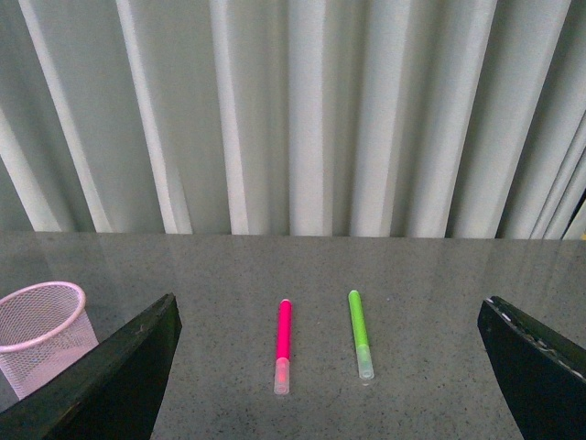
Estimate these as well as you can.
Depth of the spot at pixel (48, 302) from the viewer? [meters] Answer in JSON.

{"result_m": 0.371}

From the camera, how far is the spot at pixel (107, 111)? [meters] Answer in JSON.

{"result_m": 0.577}

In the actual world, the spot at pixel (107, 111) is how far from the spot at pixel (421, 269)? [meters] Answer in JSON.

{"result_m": 0.556}

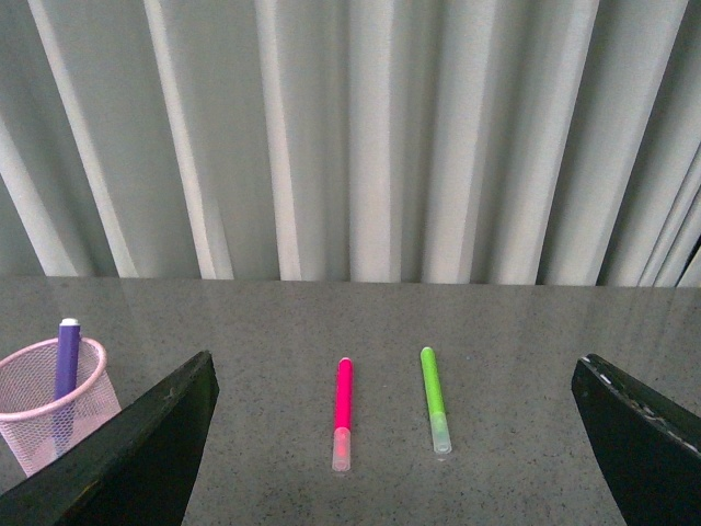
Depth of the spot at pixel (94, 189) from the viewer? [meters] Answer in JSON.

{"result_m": 0.589}

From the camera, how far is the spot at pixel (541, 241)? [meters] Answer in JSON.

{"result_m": 0.621}

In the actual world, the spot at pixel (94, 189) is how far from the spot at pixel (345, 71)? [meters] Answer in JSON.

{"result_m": 0.371}

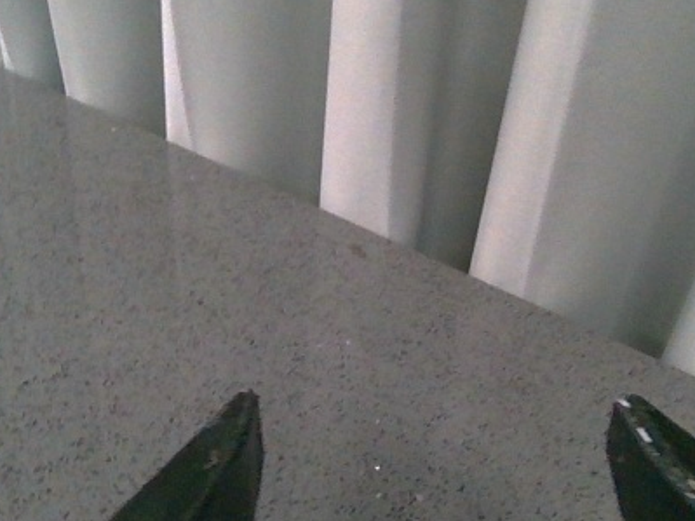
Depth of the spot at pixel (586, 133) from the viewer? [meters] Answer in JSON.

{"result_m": 0.345}

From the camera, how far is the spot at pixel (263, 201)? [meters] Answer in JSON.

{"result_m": 0.488}

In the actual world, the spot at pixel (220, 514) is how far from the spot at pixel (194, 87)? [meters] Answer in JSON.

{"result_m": 0.446}

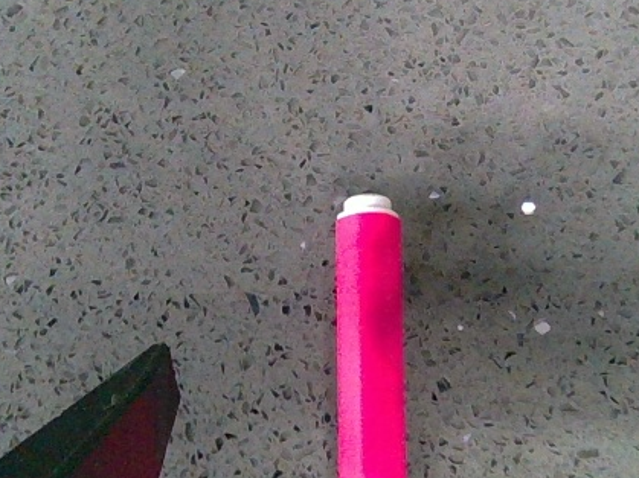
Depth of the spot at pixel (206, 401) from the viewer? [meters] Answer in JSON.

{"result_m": 0.147}

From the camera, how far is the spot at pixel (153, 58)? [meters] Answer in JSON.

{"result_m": 0.170}

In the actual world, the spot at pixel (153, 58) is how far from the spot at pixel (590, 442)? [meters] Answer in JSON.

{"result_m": 0.149}

